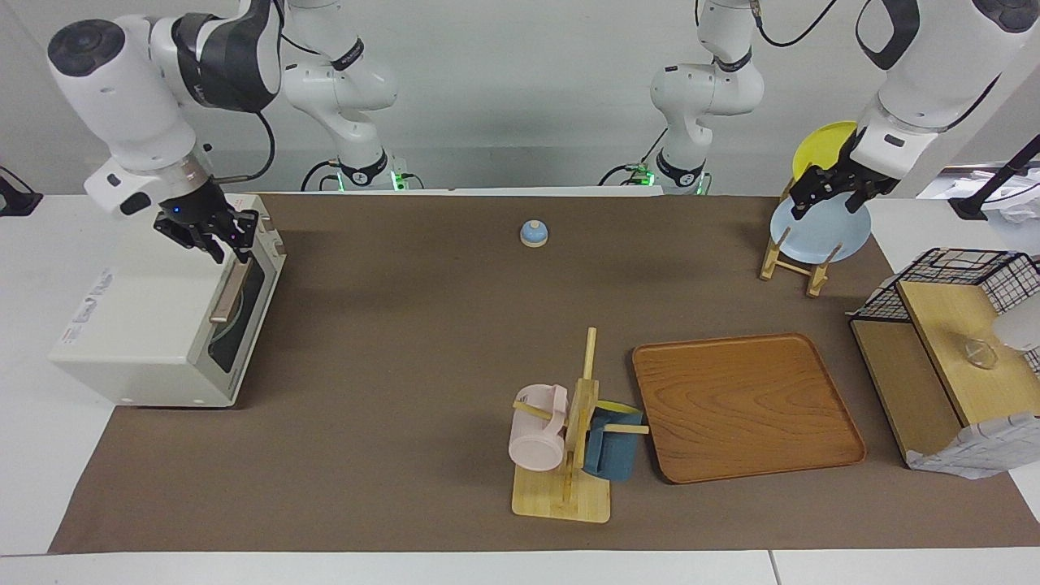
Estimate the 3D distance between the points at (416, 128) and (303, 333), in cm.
105.5
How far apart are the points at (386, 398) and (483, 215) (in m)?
0.500
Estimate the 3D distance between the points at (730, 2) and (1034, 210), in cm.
245.6
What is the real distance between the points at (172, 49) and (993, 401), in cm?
121.9
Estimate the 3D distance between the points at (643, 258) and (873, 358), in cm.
48.8
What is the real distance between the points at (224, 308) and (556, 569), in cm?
67.2
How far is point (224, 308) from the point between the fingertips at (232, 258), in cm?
9.4
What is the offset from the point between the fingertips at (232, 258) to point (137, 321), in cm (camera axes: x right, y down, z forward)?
-14.6, 9.7, -0.2
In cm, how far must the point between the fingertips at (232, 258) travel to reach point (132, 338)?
18.8
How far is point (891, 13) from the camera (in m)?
0.566
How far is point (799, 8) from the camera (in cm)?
150.4
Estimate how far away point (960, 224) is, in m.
1.232
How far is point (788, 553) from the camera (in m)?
0.788
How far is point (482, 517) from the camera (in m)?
0.811
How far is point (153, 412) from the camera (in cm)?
89.5
